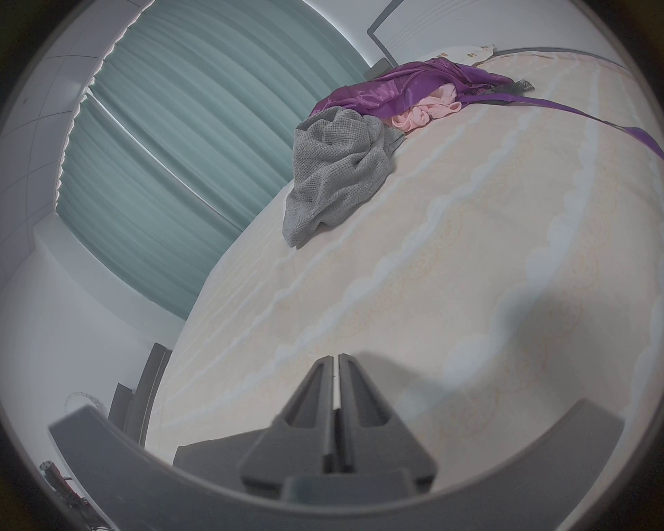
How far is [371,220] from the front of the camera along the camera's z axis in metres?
0.168

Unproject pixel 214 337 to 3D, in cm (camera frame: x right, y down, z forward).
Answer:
(-22.5, 13.8, 29.3)

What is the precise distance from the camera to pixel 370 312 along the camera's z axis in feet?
0.361

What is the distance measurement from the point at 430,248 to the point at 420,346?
61 millimetres

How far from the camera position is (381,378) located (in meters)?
0.081

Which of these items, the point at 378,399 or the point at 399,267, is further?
the point at 399,267

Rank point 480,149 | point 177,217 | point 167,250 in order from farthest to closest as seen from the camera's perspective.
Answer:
point 167,250, point 177,217, point 480,149

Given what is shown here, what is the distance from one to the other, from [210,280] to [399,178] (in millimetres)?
1164

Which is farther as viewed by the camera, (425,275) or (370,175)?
(370,175)

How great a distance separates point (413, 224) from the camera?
0.127 m

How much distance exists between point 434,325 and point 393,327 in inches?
0.90

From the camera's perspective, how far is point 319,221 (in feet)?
0.684

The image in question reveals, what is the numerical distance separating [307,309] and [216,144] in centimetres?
152.2

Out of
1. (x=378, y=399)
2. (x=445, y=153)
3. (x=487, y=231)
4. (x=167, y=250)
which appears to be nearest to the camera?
(x=378, y=399)

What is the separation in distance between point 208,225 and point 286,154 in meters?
0.898

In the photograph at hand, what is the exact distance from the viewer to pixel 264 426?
0.340ft

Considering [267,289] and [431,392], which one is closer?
[431,392]

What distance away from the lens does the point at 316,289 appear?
0.533 ft

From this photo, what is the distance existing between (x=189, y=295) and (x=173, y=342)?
2.097 ft

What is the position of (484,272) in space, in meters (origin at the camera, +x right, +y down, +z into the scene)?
(0.077, 0.003, 0.074)

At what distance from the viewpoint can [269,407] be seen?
0.113 meters

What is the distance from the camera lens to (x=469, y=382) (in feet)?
0.177

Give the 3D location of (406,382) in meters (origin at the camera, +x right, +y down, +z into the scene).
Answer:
(0.035, 0.055, 0.072)
